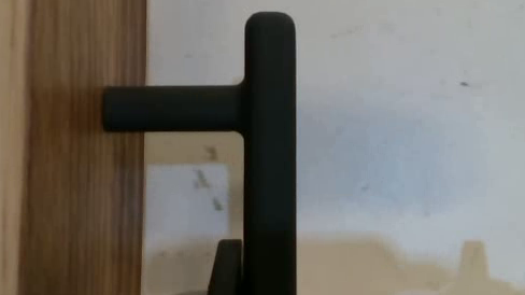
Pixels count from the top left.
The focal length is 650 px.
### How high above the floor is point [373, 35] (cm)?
0.0 cm

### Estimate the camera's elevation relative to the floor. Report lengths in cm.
25.3 cm

